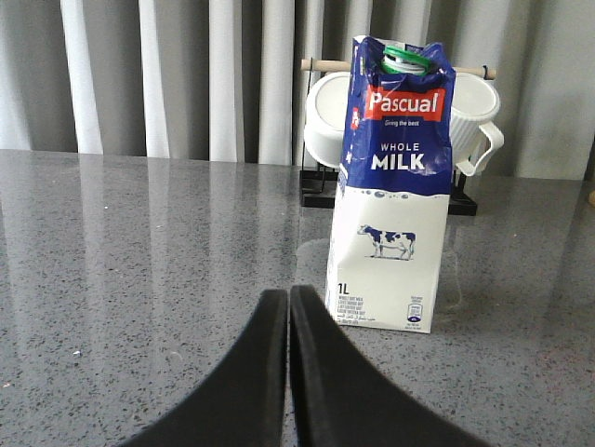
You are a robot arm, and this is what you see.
- distance from camera to the spot at pixel <27, 199>?
- The camera is 0.55 metres from the spot at pixel <27, 199>.
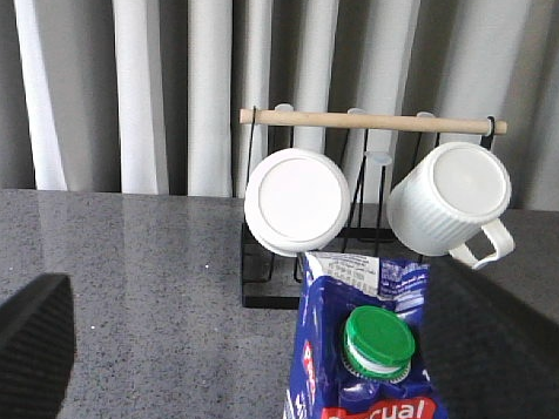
- distance from camera to the milk at pixel <366, 382>?
- The camera is 0.25 metres from the milk at pixel <366, 382>.
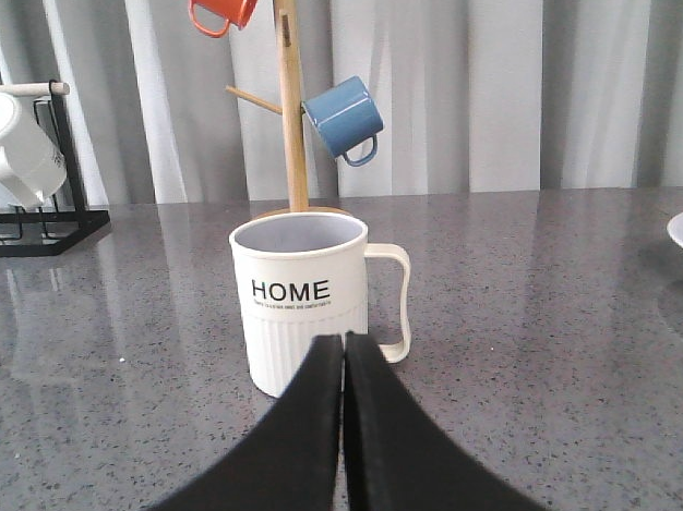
- distance from camera to the cup at pixel <308, 306>?
- The camera is 0.30 metres from the cup at pixel <308, 306>.
